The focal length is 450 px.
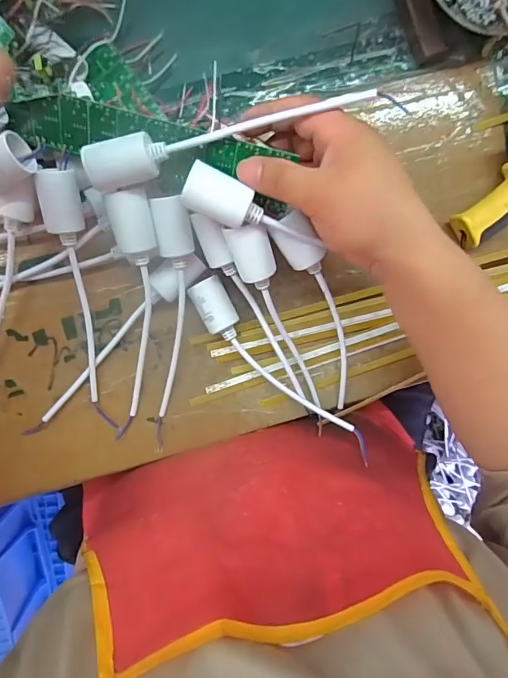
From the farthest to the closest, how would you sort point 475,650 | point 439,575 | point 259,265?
point 259,265
point 439,575
point 475,650

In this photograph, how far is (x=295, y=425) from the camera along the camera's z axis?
1.322 feet

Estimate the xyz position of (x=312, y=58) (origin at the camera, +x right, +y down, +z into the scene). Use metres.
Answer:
(0.049, -0.237, 0.395)

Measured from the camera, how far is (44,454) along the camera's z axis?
1.241 feet

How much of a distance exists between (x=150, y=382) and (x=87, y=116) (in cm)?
20.6

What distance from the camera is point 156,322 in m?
0.39

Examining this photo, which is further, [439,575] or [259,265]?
[259,265]

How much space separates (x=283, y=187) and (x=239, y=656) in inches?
10.17

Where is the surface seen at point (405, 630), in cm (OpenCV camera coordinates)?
(7.5, 14.5, 21.7)

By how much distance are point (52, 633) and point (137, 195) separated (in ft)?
0.93

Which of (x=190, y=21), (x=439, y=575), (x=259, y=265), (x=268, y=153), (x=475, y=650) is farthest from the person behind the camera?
(x=190, y=21)

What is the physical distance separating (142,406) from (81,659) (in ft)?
0.65

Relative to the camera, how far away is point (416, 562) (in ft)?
0.84

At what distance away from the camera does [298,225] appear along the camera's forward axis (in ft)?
1.03

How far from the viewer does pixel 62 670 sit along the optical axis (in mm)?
215

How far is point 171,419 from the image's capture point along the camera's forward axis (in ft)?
1.29

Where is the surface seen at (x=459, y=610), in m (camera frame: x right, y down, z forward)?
(0.105, 0.139, 0.226)

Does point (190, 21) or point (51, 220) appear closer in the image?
point (51, 220)

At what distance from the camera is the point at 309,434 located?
394 millimetres

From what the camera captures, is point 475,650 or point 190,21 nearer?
point 475,650

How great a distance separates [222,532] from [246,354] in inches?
6.10

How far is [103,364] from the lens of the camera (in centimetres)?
38.4

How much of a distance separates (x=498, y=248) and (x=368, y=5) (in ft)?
0.77
